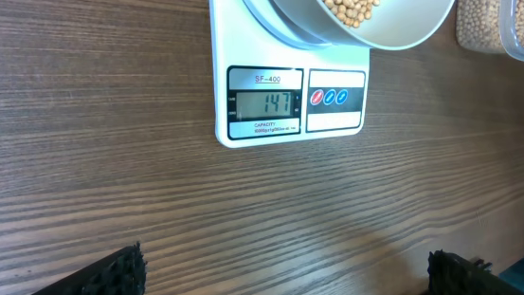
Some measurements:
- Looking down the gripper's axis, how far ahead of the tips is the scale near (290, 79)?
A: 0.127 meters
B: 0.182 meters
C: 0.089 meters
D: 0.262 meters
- B
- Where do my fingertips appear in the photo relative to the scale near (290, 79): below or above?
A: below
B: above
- A
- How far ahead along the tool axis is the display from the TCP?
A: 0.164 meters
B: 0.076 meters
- A
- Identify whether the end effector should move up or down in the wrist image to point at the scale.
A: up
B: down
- A
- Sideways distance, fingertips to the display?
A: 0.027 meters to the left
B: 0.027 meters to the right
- A
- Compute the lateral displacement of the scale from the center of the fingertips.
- 0.003 meters to the left
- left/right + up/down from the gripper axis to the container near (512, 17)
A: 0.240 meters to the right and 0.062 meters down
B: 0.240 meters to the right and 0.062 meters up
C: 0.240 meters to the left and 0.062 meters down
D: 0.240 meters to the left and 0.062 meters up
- B
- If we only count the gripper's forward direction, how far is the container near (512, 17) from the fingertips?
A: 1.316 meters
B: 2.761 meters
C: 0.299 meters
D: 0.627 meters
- C
